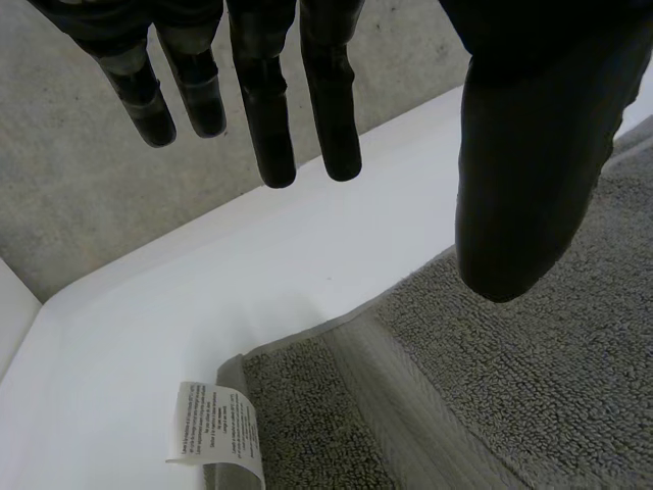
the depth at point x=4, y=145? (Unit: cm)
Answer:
approximately 52.3 centimetres
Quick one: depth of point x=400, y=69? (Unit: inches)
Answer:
approximately 27.8 inches
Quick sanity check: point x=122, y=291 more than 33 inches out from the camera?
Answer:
no
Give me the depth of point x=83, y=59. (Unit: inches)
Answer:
approximately 20.8 inches
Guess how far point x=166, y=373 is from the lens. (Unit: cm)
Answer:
approximately 31.0 centimetres
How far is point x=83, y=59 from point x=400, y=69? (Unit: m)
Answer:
approximately 0.493 metres
